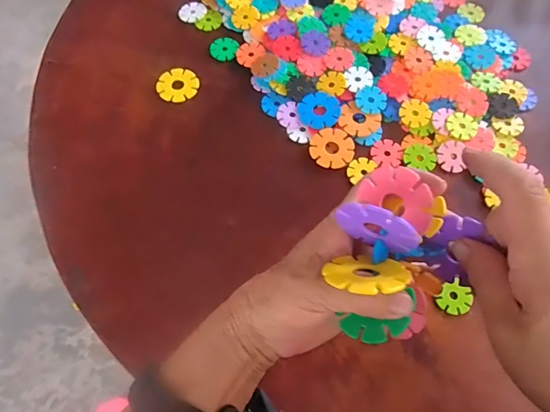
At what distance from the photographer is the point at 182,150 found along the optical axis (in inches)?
16.33

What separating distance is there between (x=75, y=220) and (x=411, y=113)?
13.29 inches

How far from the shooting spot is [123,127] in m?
0.428

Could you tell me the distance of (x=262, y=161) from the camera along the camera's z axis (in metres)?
0.419

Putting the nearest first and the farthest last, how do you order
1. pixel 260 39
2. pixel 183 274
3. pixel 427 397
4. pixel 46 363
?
pixel 427 397, pixel 183 274, pixel 260 39, pixel 46 363

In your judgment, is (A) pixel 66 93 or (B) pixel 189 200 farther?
(A) pixel 66 93

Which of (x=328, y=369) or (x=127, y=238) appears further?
(x=127, y=238)

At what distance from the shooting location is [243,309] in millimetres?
245

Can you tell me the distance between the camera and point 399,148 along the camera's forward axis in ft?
1.374

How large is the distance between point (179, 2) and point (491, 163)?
0.425 m

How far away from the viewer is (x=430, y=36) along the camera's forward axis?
0.459 meters

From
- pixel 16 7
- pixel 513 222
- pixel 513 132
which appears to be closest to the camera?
pixel 513 222

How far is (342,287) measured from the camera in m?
0.203

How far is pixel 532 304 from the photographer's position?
0.188 meters

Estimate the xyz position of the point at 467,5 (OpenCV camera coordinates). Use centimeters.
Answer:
(22.7, -23.7, 49.5)

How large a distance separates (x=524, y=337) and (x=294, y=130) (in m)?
0.289

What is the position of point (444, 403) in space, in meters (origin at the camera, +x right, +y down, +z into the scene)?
(0.131, 0.153, 0.325)

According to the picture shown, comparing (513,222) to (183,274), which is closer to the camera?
(513,222)

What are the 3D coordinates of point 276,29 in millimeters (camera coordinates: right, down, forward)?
(1, -197, 472)

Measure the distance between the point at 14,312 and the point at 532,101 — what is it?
3.239 ft

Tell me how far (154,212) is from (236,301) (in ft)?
0.546

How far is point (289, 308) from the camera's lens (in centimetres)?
22.8

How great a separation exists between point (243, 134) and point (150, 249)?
14.4 centimetres
